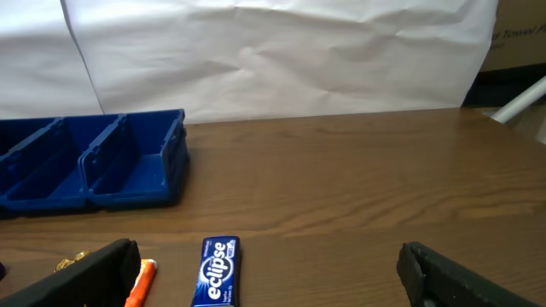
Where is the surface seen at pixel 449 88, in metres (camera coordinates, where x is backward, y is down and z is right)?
(-0.616, -0.151, 0.395)

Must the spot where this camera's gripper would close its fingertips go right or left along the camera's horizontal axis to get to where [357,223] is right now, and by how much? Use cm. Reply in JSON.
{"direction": "right", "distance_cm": 10.5}

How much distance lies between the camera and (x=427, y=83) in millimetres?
604

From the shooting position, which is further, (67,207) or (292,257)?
(67,207)

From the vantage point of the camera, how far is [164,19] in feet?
1.588

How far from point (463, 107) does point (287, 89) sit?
430mm

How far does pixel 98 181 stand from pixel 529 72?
97.4cm

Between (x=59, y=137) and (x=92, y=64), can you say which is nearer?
(x=59, y=137)

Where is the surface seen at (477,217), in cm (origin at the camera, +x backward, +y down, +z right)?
(-34.4, 7.5, 25.6)

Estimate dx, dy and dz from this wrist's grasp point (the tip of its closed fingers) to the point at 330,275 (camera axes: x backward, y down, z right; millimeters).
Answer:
(-180, 89, 59)

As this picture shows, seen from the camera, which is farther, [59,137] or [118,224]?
[59,137]

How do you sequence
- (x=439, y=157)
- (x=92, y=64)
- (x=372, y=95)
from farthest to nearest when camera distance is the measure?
(x=372, y=95) → (x=92, y=64) → (x=439, y=157)

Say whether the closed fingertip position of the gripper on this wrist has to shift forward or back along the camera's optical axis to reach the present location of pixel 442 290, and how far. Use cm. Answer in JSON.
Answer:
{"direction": "back", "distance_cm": 2.3}

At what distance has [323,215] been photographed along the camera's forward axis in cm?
35.4

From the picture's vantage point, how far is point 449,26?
1.782ft

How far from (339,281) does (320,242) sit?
0.052 metres

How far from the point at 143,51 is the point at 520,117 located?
0.984m

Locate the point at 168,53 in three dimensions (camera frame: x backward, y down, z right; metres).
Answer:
(-0.515, -0.191, -0.190)

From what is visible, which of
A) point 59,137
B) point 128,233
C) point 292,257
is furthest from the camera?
point 59,137

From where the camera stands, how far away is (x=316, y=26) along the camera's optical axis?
0.513m

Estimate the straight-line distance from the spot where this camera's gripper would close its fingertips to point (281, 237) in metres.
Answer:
0.234

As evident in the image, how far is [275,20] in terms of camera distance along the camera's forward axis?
500mm

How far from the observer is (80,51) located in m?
0.503

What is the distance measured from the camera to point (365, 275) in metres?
0.277

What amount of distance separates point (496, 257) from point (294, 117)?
16.49 inches

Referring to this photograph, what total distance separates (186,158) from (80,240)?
180 mm

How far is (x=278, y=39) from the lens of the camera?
518 mm
